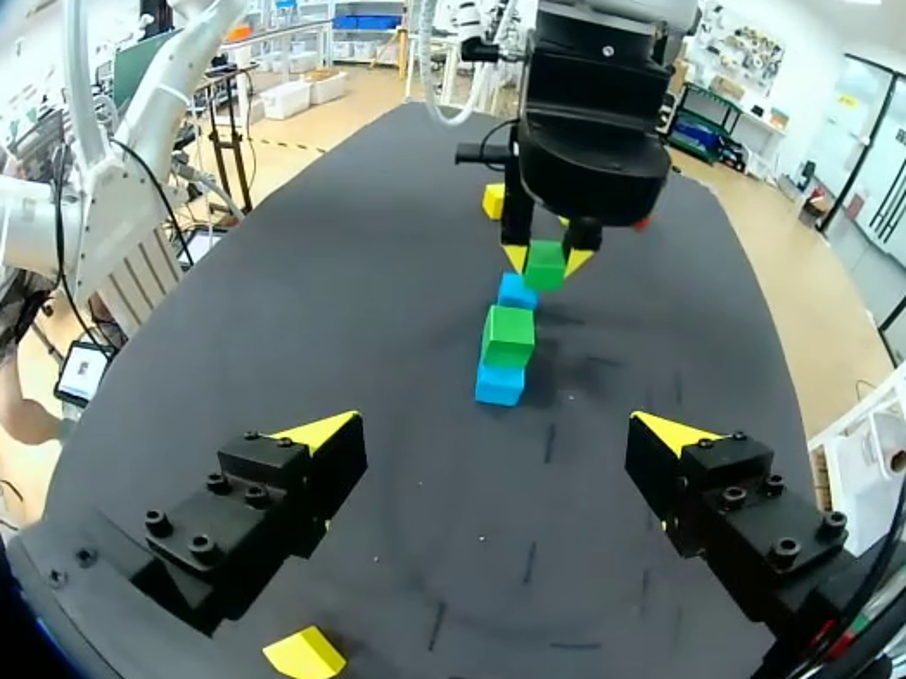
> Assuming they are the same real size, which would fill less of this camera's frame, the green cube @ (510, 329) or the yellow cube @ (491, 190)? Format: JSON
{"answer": "the yellow cube"}
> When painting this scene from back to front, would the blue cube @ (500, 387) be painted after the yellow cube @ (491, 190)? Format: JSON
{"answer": "yes"}
